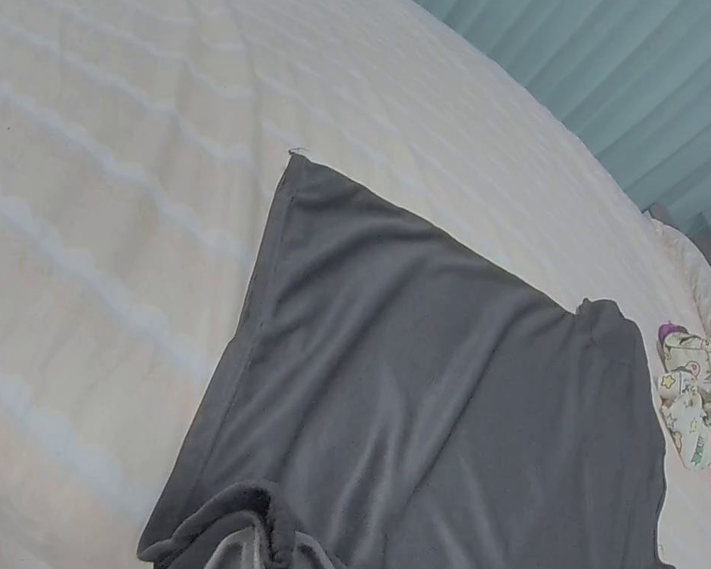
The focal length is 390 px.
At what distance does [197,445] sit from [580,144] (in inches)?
57.64

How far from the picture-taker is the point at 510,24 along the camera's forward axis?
1.36m

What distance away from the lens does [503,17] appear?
1.36 metres

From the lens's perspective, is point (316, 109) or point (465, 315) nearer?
point (465, 315)

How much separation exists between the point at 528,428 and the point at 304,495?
22.7 centimetres

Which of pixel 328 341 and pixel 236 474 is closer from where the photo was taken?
pixel 236 474

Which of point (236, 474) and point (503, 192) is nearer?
point (236, 474)

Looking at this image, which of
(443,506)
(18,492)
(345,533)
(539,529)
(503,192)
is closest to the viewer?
(18,492)

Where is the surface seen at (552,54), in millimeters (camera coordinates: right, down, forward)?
(783, -884, 1385)

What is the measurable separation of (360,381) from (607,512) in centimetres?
32.8

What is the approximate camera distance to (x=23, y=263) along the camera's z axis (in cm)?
16.8

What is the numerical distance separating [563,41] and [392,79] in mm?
1221

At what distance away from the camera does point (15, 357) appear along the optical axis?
5.67 inches

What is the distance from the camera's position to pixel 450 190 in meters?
0.48

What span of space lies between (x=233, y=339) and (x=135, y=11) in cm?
41.7

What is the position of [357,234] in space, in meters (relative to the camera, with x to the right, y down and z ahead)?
(0.002, -0.040, 0.324)

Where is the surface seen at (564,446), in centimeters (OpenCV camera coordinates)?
(20.7, 14.7, 34.7)

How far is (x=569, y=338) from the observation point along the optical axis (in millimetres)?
449

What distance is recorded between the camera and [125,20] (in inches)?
13.47

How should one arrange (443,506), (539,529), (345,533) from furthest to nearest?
(539,529), (443,506), (345,533)

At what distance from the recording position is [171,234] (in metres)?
0.23

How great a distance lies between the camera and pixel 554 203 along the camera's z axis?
2.295 feet

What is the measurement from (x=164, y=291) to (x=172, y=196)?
77mm
